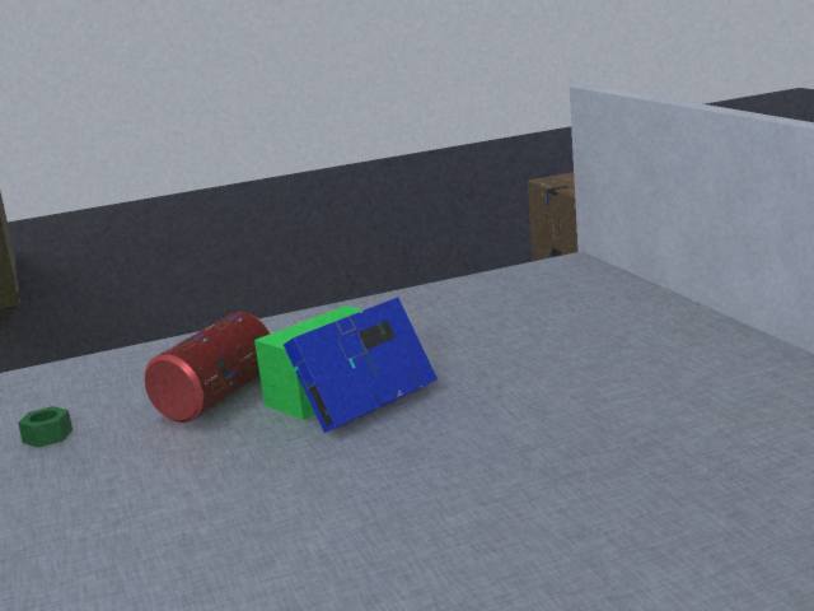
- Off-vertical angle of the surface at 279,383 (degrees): 0
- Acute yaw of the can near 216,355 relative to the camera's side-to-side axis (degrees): 63
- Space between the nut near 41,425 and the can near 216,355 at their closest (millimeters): 71
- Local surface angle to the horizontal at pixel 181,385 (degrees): 90
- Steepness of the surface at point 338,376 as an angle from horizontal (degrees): 60
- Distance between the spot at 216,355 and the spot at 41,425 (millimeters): 164
